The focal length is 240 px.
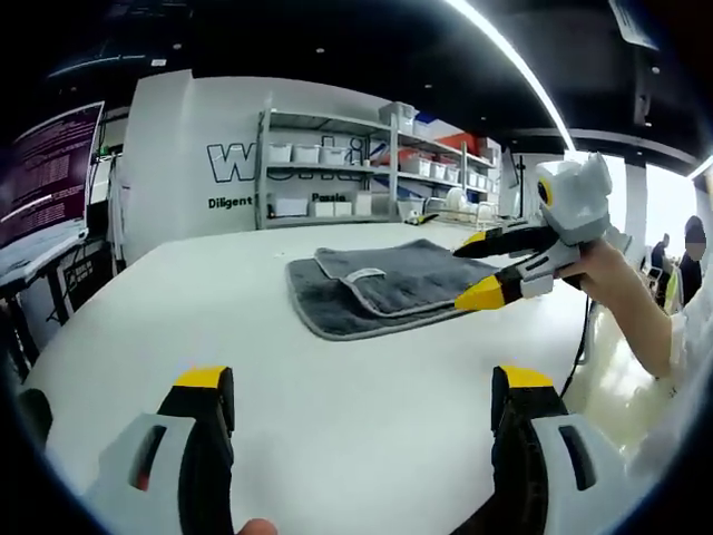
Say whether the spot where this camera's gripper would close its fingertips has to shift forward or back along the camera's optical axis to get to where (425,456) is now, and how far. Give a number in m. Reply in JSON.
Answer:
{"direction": "back", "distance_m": 0.020}

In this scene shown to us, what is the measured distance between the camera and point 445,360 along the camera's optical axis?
0.198m

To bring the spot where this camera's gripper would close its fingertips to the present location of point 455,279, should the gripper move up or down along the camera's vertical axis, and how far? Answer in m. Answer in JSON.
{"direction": "up", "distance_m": 0.030}

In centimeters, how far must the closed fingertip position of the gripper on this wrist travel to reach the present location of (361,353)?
9.3

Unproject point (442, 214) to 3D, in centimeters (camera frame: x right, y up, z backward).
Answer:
(54.3, 34.7, -148.3)

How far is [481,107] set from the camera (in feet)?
10.410

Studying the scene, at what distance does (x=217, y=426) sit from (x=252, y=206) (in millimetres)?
2846

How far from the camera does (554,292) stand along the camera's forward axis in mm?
348

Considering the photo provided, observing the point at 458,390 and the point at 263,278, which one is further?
the point at 263,278

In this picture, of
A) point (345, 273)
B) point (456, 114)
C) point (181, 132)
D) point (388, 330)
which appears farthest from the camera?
point (456, 114)

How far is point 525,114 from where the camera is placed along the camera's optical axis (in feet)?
10.194

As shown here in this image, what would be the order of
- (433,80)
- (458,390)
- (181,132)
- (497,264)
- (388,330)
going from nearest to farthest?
1. (458,390)
2. (388,330)
3. (497,264)
4. (181,132)
5. (433,80)

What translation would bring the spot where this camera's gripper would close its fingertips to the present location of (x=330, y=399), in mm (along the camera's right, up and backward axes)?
(-20, -47, -29)

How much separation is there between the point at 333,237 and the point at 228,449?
80.1cm

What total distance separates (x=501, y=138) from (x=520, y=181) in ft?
13.299

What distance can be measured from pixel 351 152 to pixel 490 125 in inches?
134.21

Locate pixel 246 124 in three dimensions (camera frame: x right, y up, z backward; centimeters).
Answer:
(-135.5, 168.8, -219.0)

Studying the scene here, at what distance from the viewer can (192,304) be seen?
0.282 metres

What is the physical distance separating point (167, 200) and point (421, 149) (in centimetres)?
380.1

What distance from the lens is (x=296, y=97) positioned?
7.943ft

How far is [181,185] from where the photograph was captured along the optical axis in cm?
193.3

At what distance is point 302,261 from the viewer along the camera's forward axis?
49.6 centimetres

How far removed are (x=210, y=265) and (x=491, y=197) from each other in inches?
219.89

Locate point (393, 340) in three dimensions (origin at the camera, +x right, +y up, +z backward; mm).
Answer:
(34, -76, -234)

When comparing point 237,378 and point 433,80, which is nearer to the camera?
point 237,378

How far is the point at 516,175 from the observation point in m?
1.701

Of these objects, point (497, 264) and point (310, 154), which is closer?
point (497, 264)
